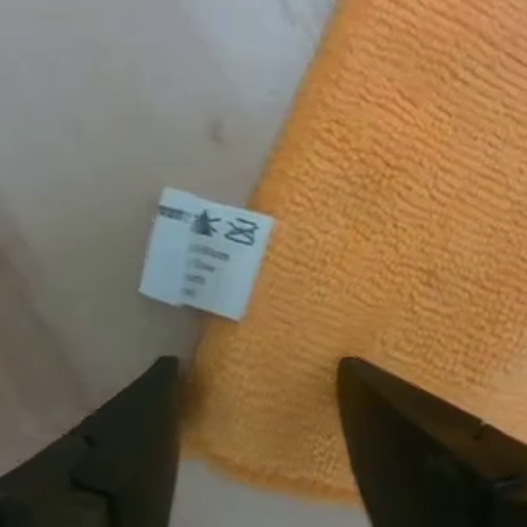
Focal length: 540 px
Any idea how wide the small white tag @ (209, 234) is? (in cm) 2.0 cm
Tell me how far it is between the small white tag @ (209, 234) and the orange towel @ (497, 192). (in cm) 5.5 cm
